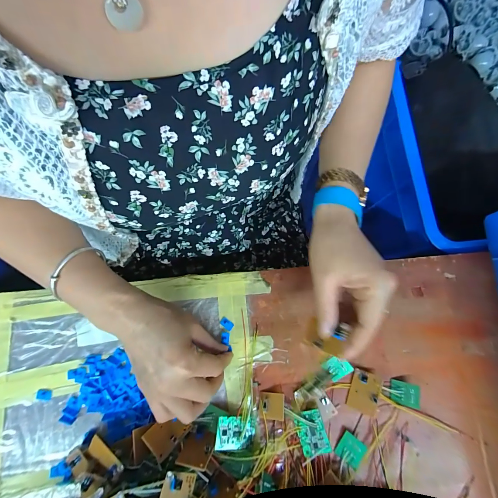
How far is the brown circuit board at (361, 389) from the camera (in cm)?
29.8
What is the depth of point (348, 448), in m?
0.285
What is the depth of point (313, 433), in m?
0.283
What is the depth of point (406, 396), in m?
0.300
